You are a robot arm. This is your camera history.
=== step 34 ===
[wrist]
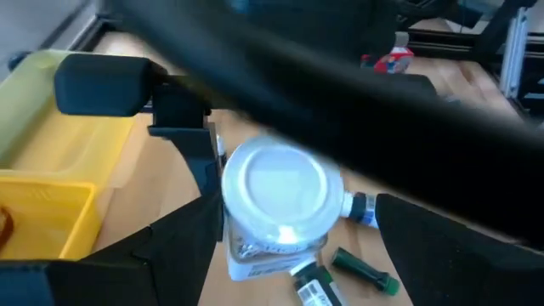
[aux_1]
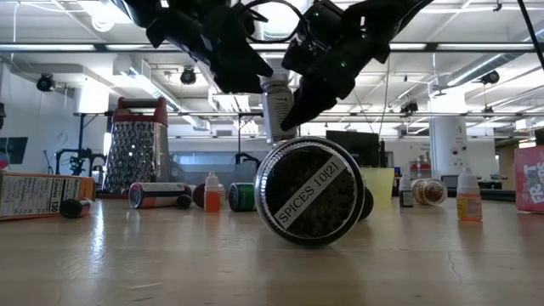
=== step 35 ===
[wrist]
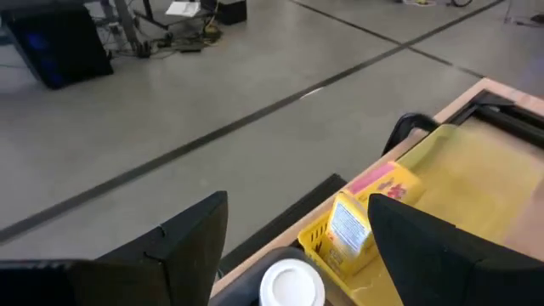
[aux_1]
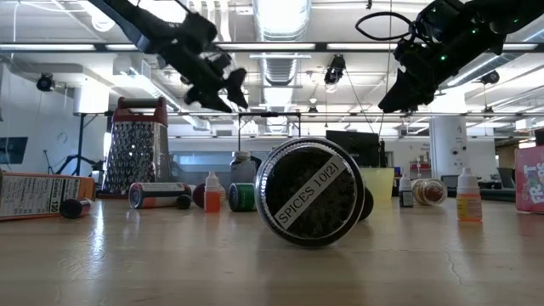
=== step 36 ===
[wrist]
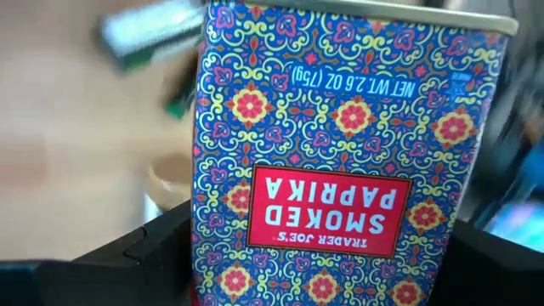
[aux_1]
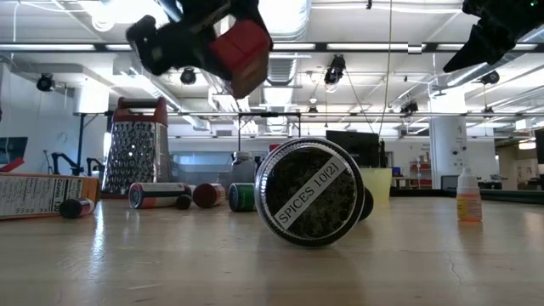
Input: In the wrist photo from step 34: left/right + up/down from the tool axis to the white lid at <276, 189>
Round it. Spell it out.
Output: left by one centimetre; up by one centimetre
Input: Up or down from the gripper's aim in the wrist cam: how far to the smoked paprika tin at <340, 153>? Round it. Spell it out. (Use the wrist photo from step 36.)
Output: up by four centimetres
